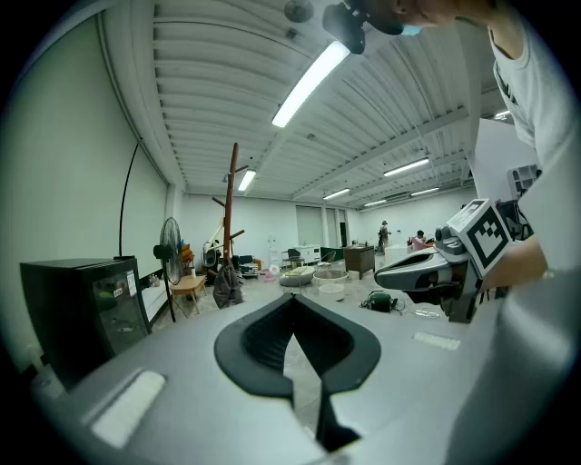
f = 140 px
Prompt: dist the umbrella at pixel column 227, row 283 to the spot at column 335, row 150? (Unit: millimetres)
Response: Just about 2972 mm.

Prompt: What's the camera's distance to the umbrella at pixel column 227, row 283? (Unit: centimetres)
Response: Maybe 57.6 cm.

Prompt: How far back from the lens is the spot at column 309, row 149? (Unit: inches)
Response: The depth is 98.6 in.

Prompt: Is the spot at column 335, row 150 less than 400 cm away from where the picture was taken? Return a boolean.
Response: true

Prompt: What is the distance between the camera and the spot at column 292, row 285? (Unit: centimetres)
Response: I'd say 288.3 cm.

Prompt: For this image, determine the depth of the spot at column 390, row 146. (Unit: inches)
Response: Roughly 82.7 in.

